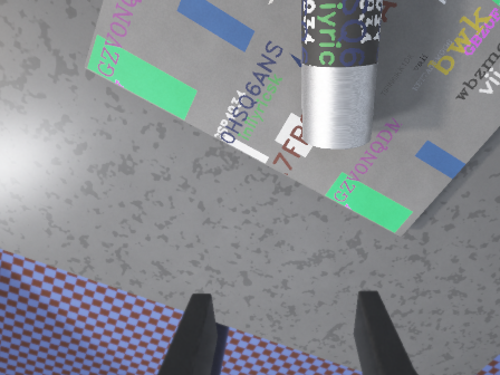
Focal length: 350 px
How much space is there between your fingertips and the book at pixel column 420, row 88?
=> 139 millimetres
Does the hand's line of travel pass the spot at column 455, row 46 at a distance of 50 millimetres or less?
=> no
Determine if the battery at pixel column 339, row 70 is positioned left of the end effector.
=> no
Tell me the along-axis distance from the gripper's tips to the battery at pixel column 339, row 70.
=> 84 millimetres
